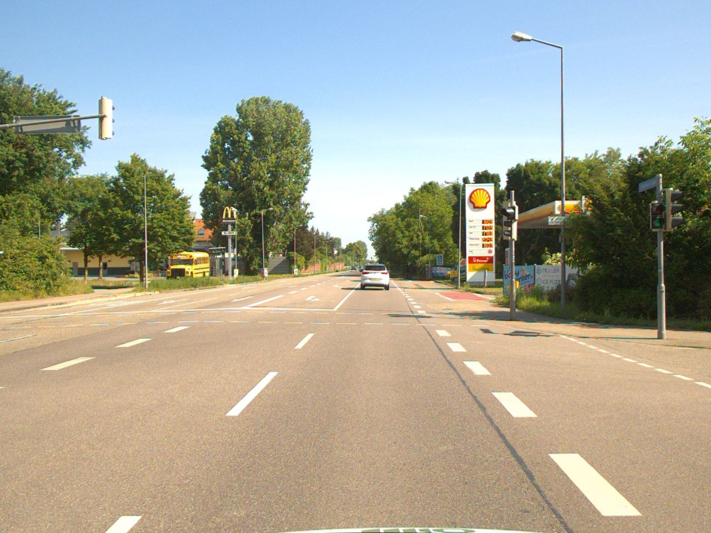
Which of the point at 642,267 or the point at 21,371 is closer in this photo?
the point at 21,371

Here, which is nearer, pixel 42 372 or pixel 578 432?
pixel 578 432

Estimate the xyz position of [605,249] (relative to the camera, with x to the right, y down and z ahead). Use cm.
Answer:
(766, -50, 2171)

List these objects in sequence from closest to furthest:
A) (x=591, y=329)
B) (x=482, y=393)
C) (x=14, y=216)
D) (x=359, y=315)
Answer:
(x=482, y=393)
(x=591, y=329)
(x=359, y=315)
(x=14, y=216)

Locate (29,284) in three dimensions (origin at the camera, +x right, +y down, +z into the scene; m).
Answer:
(-17.63, 0.90, 39.45)

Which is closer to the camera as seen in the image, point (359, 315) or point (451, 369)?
point (451, 369)

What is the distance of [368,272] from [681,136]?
2647 cm

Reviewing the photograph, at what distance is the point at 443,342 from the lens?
14.6m

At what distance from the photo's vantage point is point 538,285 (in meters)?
29.4

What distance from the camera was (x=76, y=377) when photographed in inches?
388

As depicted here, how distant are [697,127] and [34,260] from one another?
1361 inches

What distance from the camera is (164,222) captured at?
55.6 meters

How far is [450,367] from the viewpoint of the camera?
431 inches

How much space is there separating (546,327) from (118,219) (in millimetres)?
43144

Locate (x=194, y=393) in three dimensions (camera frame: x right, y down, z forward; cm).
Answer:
(-193, 145, 867)

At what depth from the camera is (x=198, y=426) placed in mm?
6848

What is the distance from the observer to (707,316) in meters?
19.9

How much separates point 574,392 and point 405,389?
207cm

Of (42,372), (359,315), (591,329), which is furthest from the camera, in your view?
(359,315)

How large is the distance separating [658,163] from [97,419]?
18.0m

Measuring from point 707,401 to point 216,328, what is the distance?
1181cm

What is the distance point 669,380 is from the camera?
9.41 meters

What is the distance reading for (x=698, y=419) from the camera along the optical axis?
6942 millimetres
